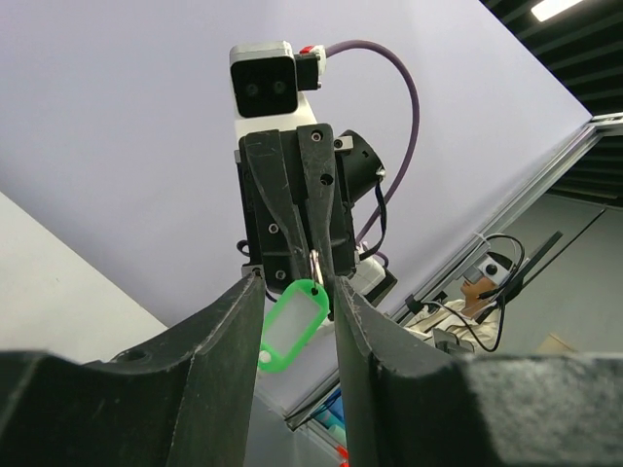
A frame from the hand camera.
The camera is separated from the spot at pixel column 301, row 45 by 29 inches.
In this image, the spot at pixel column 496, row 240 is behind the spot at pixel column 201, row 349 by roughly 28 inches.
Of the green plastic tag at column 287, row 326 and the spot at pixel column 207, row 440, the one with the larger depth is the green plastic tag at column 287, row 326.
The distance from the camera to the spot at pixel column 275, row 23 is 29 inches.
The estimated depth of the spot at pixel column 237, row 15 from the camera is 29 inches.
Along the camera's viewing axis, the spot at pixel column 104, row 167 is 32 inches out.
